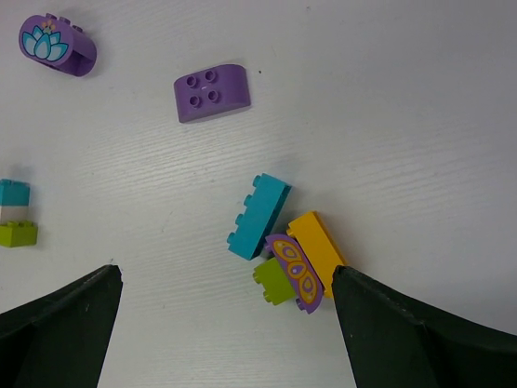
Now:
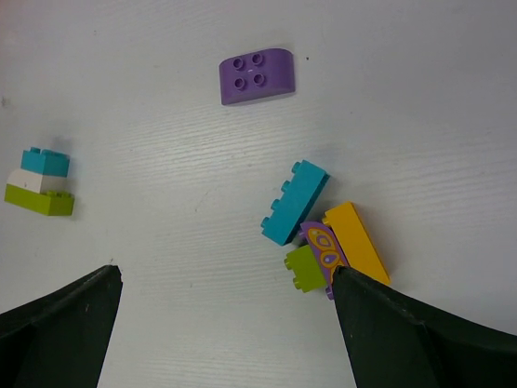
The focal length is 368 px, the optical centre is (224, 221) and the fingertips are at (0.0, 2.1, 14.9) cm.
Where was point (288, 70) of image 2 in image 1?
[242, 85]
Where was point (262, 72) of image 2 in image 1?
[216, 88]
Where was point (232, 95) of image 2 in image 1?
[189, 113]
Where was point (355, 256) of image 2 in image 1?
[321, 265]
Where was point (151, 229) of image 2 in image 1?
[118, 252]
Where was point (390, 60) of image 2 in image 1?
[339, 69]
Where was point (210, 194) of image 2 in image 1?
[175, 213]
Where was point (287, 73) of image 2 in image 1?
[241, 87]
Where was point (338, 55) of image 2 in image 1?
[289, 67]
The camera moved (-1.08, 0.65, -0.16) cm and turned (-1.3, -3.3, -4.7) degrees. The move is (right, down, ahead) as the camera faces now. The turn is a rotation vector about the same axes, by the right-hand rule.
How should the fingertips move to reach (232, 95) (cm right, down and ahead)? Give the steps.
Match in image 1: (189, 113)
Lens distortion: small
Without the rotation = (189, 113) rotated by (1.3, 3.3, 4.7) degrees = (219, 103)
Disparity in x = 219 - 232 = -13 px
Pixels from centre = 219 - 224 = -5 px
Depth = (focal length * move right - pixels from centre * move ahead) / disparity = (368 * (-1.08) - (-5) * (-0.16)) / (-13) = (-397.44 - 0.8) / (-13) = -398.24 / (-13) = 30.6 cm
Right of the camera = (x - centre x) * depth / focal length = (232 - 224) * 30.6 / 368 = 0.7 cm
Down from the camera = (y - centre y) * depth / focal length = (95 - 221) * 30.6 / 368 = -10.5 cm
Offset = (right, down, depth) - fingertips = (0.7, -10.5, 30.6) - (0.0, 2.1, 14.9) = (0.7, -12.6, 15.7) cm
Would the fingertips close on that exact spot? no
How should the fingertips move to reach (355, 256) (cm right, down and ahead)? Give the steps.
Match in image 1: (321, 265)
Lens distortion: small
Without the rotation = (321, 265) rotated by (1.3, 3.3, 4.7) degrees = (340, 266)
Disparity in x = 340 - 355 = -15 px
Pixels from centre = 340 - 224 = 116 px
Depth = (focal length * move right - pixels from centre * move ahead) / disparity = (368 * (-1.08) - 116 * (-0.16)) / (-15) = (-397.44 - (-18.56)) / (-15) = -378.88 / (-15) = 25.3 cm
Right of the camera = (x - centre x) * depth / focal length = (355 - 224) * 25.3 / 368 = 9.0 cm
Down from the camera = (y - centre y) * depth / focal length = (256 - 221) * 25.3 / 368 = 2.4 cm
Offset = (right, down, depth) - fingertips = (9.0, 2.4, 25.3) - (0.0, 2.1, 14.9) = (9.0, 0.3, 10.4) cm
Would the fingertips close on that exact spot? no
